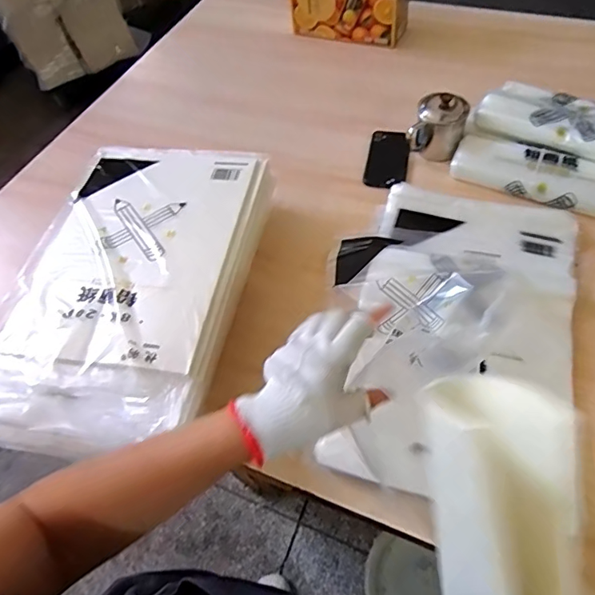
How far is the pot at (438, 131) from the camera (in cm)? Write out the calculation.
Opposite edges: (451, 92), (426, 160)
Real span ≈ 13.4 cm
Span in pixels = √((451 − 426)² + (160 − 92)²) = 72 px
Focal length ≈ 470 px
Distance from the camera = focal length × real span ÷ span in pixels = 470 × 13.4 ÷ 72 = 87.5 cm
